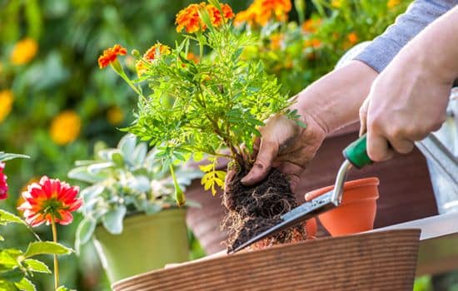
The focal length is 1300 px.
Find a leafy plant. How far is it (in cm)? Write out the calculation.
Position in the image: (125, 185)
Edge pixels: (82, 207), (190, 167)
Size in pixels = √((190 - 82)² + (207 - 167)²) = 115 px
Real size ≈ 18.2 cm
Depth = focal length × real size / size in pixels = 1300 × 18.2 / 115 = 205.7 cm
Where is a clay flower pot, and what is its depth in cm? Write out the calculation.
Position in the image: (350, 207)
Edge pixels: (323, 225), (377, 189)
Size in pixels = √((377 - 323)² + (225 - 189)²) = 65 px
Real size ≈ 7.3 cm
Depth = focal length × real size / size in pixels = 1300 × 7.3 / 65 = 146.0 cm
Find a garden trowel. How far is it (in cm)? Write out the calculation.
Position in the image: (321, 201)
Edge pixels: (231, 251), (366, 153)
Size in pixels = √((366 - 231)² + (251 - 153)²) = 167 px
Real size ≈ 16.4 cm
Depth = focal length × real size / size in pixels = 1300 × 16.4 / 167 = 127.7 cm
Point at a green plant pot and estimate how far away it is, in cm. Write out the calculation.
Position in the image: (143, 244)
Edge pixels: (101, 258), (186, 229)
Size in pixels = √((186 - 101)² + (258 - 229)²) = 90 px
Real size ≈ 13.9 cm
Depth = focal length × real size / size in pixels = 1300 × 13.9 / 90 = 200.8 cm
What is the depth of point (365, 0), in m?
2.04
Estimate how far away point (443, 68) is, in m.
1.25
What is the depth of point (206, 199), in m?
1.90
